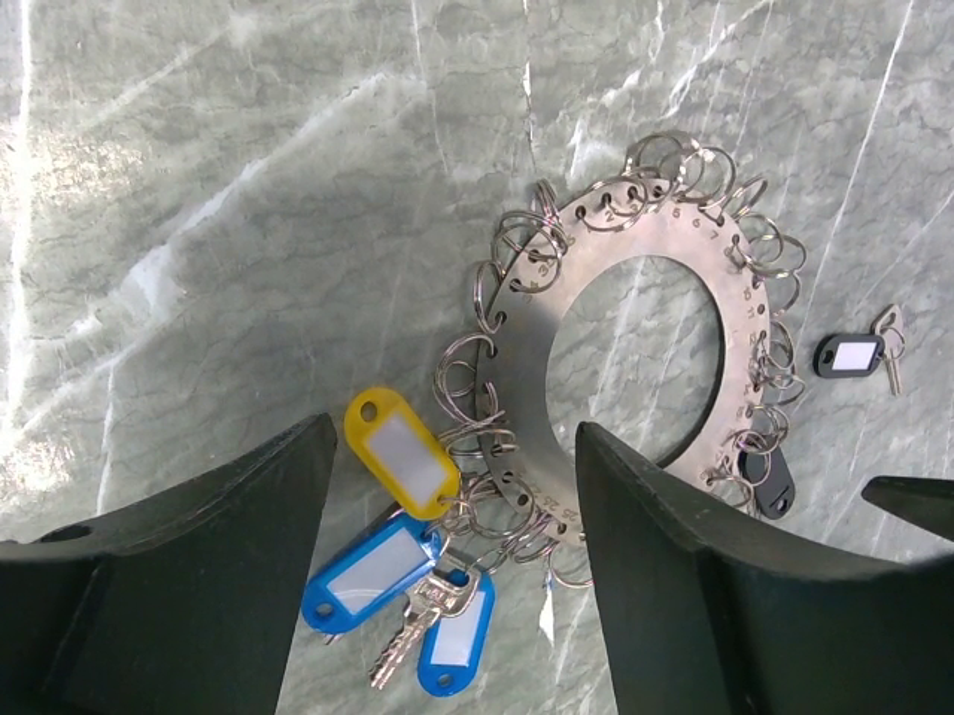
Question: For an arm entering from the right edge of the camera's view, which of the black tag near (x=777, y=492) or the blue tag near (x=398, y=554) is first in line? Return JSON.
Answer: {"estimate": "the black tag"}

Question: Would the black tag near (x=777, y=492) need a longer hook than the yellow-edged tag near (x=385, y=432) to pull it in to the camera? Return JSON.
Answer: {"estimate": "yes"}

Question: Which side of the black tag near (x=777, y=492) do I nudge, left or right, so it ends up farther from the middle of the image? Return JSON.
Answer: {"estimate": "left"}

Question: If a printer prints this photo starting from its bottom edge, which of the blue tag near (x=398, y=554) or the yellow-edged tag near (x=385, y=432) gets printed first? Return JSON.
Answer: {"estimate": "the blue tag"}

